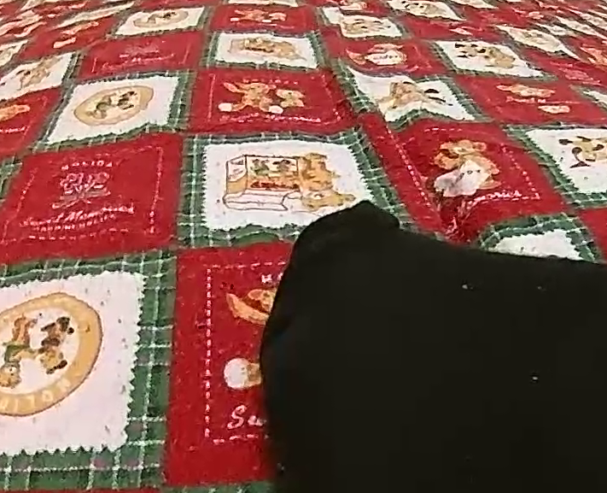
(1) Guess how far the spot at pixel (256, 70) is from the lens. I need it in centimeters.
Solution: 33.5 cm.
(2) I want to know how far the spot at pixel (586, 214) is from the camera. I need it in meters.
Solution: 0.196 m.
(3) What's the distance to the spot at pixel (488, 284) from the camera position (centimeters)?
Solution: 13.9 cm.
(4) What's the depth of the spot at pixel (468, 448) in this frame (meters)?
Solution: 0.104 m.
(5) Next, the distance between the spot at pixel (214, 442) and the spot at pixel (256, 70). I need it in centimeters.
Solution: 26.3 cm.
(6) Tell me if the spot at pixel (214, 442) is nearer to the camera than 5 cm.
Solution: No.
